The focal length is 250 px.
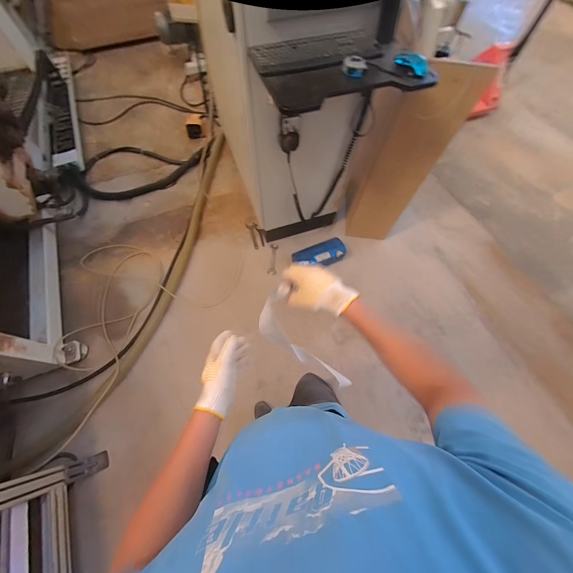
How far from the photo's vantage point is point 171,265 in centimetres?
173.6

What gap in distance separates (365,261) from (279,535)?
164.6cm

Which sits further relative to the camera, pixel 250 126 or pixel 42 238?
pixel 42 238

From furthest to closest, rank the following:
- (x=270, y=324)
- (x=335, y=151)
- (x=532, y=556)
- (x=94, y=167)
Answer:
(x=94, y=167) > (x=335, y=151) > (x=270, y=324) > (x=532, y=556)

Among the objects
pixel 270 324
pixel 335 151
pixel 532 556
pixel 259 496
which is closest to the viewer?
pixel 532 556

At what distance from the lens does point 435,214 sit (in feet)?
6.89

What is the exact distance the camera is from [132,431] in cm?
128.7

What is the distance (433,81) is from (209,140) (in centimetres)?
183.3

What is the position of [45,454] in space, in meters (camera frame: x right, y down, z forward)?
(-1.234, 0.857, 1.279)

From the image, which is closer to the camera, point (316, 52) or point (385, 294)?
point (316, 52)

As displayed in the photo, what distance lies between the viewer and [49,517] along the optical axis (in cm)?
98.6

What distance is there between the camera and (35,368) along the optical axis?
1.32m

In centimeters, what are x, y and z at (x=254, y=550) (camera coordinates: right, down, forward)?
(-2.7, 22.0, 20.8)

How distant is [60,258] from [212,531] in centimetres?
206.6

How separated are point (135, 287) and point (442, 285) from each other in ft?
6.83

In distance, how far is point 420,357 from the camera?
169.7 centimetres

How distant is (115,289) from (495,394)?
8.121 feet

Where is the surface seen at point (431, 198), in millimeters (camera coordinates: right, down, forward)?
(1214, -736, 2098)

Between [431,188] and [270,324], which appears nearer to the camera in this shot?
[270,324]

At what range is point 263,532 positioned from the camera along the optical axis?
0.730ft

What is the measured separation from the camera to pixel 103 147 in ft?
7.01

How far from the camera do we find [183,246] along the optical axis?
1.80 m

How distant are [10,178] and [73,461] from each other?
4.547 ft
